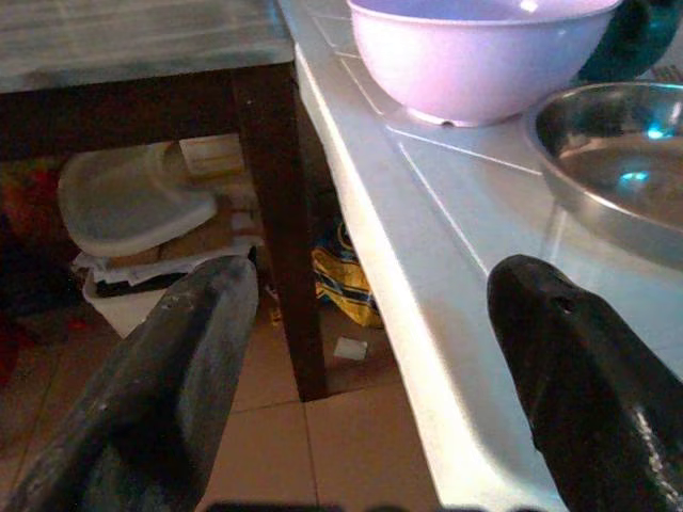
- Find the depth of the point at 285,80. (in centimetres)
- About 43.6 cm.
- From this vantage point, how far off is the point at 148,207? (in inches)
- Estimated at 35.4 in.
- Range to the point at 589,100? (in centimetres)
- Looks like 21.7 cm.
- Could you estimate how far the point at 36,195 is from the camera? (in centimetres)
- Somewhere near 92.0 cm.
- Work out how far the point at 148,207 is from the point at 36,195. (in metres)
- I get 0.255 m.
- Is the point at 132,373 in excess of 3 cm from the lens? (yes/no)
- yes
